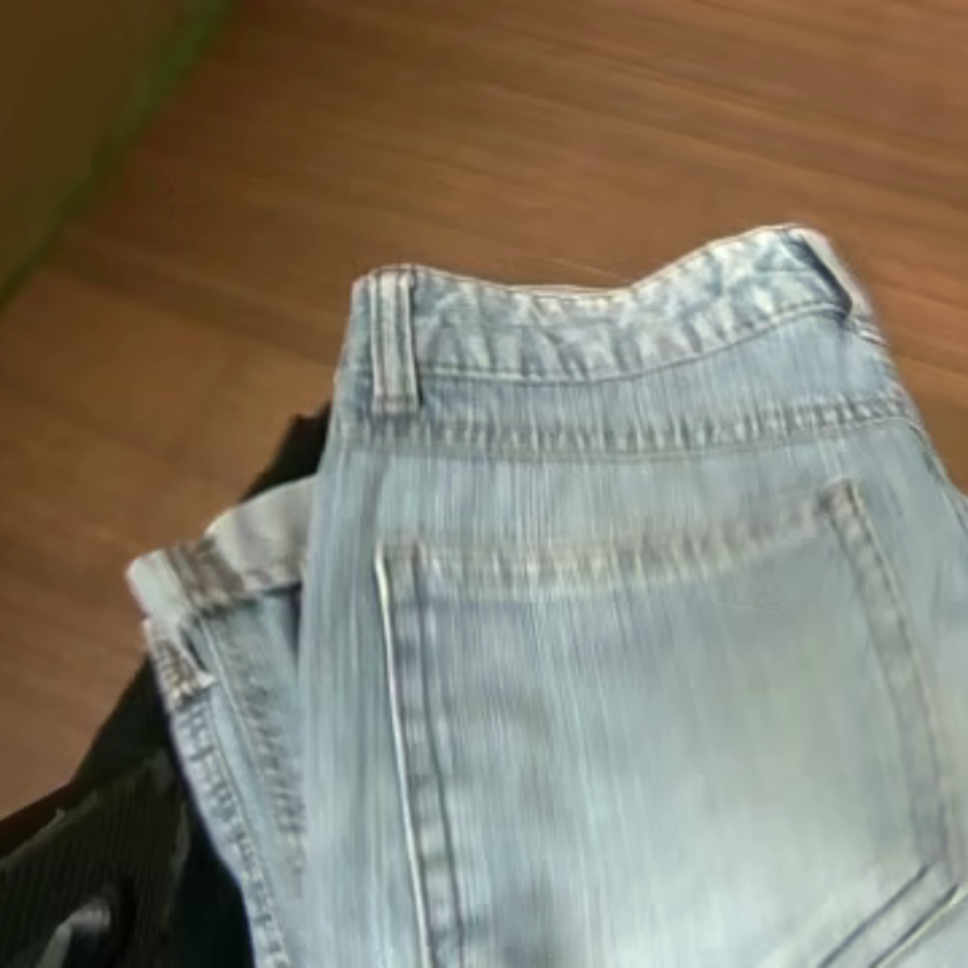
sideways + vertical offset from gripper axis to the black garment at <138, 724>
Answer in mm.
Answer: 155 to the left and 125 down
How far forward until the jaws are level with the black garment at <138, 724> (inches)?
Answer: 6.0
